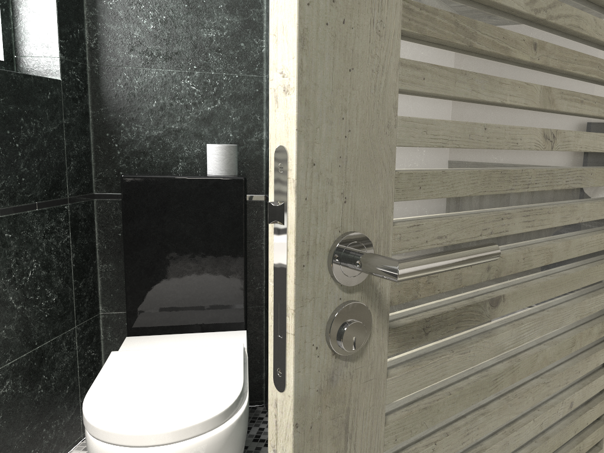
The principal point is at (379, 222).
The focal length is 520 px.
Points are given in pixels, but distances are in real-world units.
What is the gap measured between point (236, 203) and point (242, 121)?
426mm

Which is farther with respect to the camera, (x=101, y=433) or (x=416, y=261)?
(x=101, y=433)

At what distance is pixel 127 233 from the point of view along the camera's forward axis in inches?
83.1

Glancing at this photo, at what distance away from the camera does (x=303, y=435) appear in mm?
572

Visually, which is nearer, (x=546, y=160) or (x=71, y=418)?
(x=546, y=160)

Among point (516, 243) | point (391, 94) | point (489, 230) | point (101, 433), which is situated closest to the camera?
point (391, 94)

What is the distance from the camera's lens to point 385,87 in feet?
1.91

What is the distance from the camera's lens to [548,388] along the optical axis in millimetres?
967

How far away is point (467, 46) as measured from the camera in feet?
2.20

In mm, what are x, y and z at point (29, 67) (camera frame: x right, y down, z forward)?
(-1376, -611, 2030)

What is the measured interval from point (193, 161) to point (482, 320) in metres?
1.92

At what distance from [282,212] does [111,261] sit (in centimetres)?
213

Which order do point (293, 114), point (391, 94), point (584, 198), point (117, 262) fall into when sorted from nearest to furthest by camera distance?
point (293, 114)
point (391, 94)
point (584, 198)
point (117, 262)

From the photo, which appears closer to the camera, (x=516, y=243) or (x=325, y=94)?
(x=325, y=94)

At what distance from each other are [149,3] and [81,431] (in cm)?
189

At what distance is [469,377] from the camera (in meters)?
0.81

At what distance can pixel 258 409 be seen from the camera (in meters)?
2.59

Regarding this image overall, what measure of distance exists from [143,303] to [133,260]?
7.5 inches

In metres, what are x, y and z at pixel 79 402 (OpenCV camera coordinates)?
(-1.30, 0.78, 2.24)

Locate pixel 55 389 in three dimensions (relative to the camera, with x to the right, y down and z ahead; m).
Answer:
(-1.31, 0.67, 2.08)

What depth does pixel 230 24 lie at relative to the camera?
2301mm

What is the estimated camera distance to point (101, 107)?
7.31ft

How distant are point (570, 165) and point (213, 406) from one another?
49.2 inches
